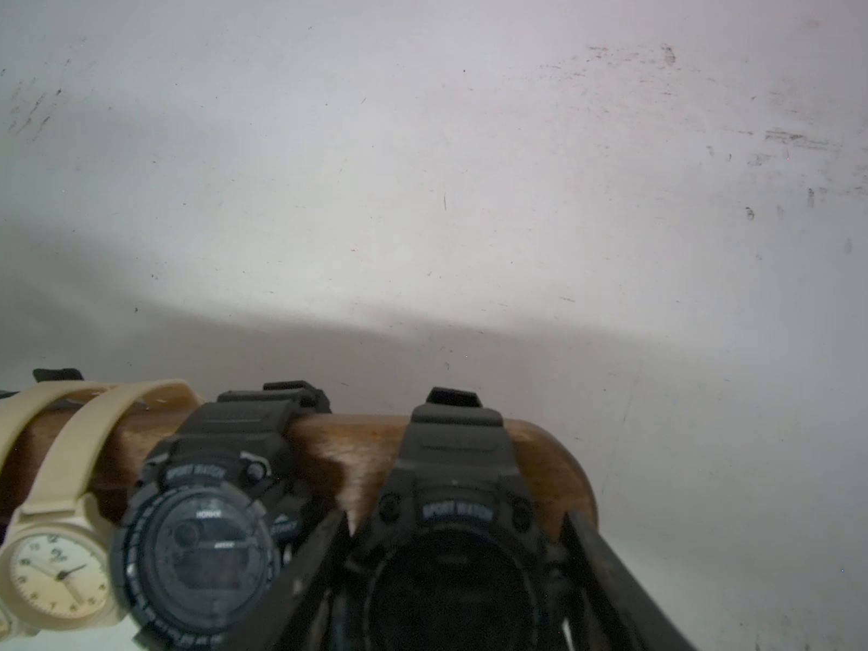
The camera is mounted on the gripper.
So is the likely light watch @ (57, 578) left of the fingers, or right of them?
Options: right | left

left

